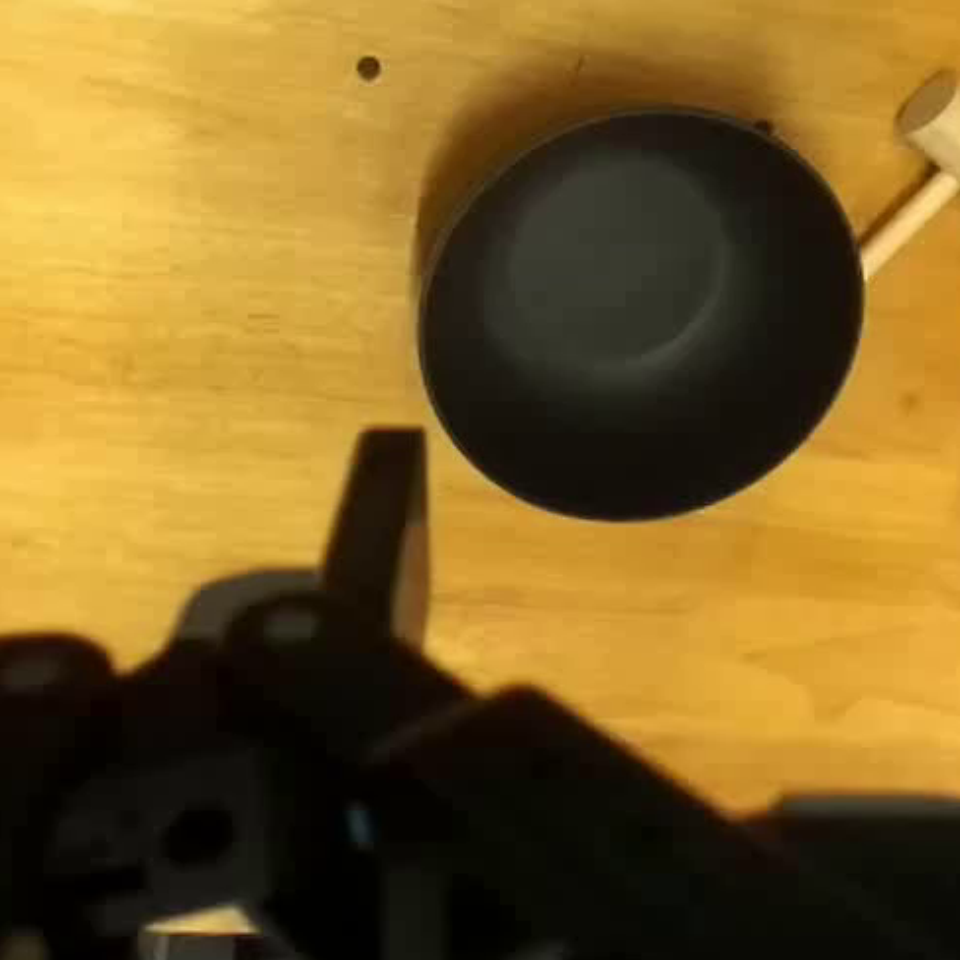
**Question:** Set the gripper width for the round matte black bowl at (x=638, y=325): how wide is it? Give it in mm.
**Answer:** The round matte black bowl at (x=638, y=325): about 172 mm.

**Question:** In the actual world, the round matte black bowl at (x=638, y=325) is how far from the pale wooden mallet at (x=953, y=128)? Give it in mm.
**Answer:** Close to 150 mm.

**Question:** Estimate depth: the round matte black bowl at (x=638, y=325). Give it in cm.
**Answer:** I'd estimate 61.0 cm.

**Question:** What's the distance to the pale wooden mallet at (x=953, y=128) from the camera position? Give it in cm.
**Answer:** The depth is 56.6 cm.

